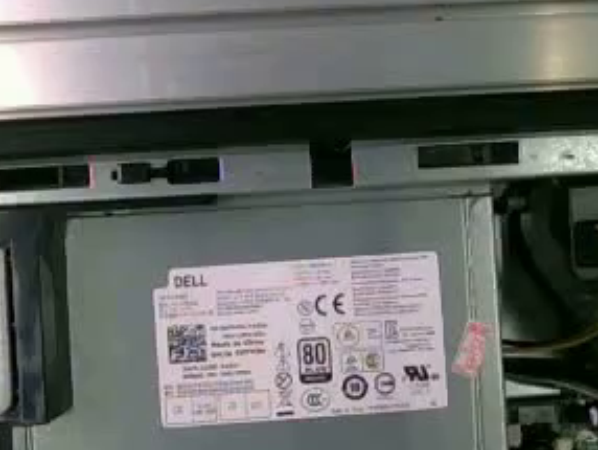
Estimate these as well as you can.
farther from lens, point (256,101) or the power supply box at (266,371) = point (256,101)
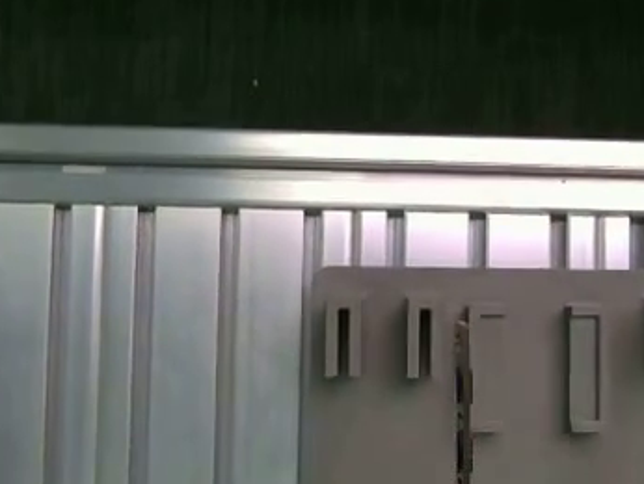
farther from lens, point (77,473) or point (496,30) = point (496,30)
